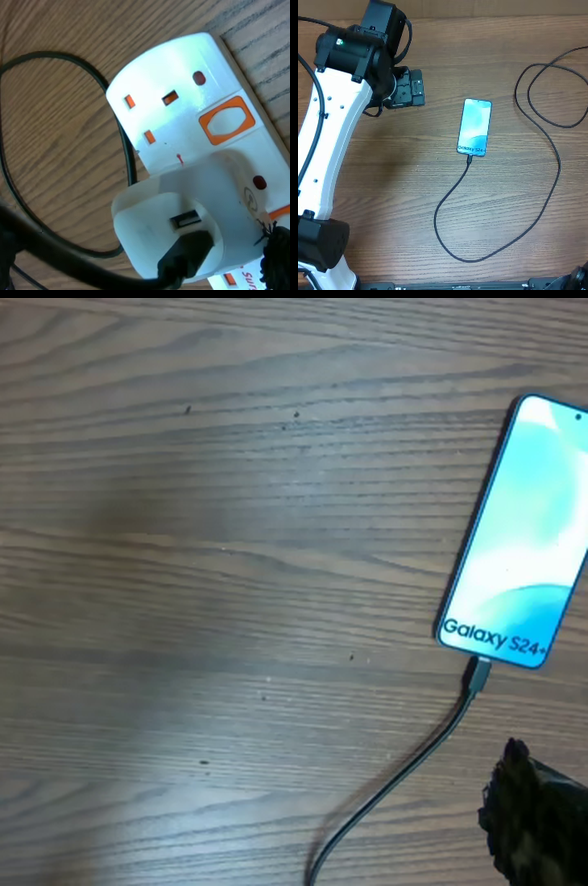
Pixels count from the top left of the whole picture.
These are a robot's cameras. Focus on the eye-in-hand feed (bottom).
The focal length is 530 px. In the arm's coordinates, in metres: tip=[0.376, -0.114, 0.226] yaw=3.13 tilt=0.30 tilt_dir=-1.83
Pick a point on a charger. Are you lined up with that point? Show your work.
Charger: pixel (477, 677)
Where the gripper would land: (216, 583)
Error right in the image: about 0.166 m
Error up in the image: about -0.060 m
Image right, in the arm's axes = (cos(yaw), sin(yaw)) = (cos(3.13), sin(3.13)) = (-1.000, 0.012)
Image up, in the arm's axes = (-sin(yaw), cos(yaw)) = (-0.012, -1.000)
Move = error right * image right + error up * image up = 0.166 * (-1.000, 0.012) + (-0.060) * (-0.012, -1.000) = (-0.165, 0.062) m
Goal = tip + move = (0.376, -0.114) + (-0.165, 0.062) = (0.211, -0.052) m
Distance to move = sqrt((-0.165)^2 + 0.062^2) = 0.176 m
Lined up (within 0.02 m)? 0.176 >= 0.02, so no
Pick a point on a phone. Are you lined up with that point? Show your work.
Phone: pixel (538, 527)
Where the gripper would land: (216, 583)
Error right in the image: about 0.194 m
Error up in the image: about 0.036 m
Image right, in the arm's axes = (cos(yaw), sin(yaw)) = (cos(3.13), sin(3.13)) = (-1.000, 0.012)
Image up, in the arm's axes = (-sin(yaw), cos(yaw)) = (-0.012, -1.000)
Move = error right * image right + error up * image up = 0.194 * (-1.000, 0.012) + 0.036 * (-0.012, -1.000) = (-0.194, -0.034) m
Goal = tip + move = (0.376, -0.114) + (-0.194, -0.034) = (0.182, -0.148) m
Distance to move = sqrt((-0.194)^2 + (-0.034)^2) = 0.197 m
Lined up (within 0.02 m)? 0.197 >= 0.02, so no
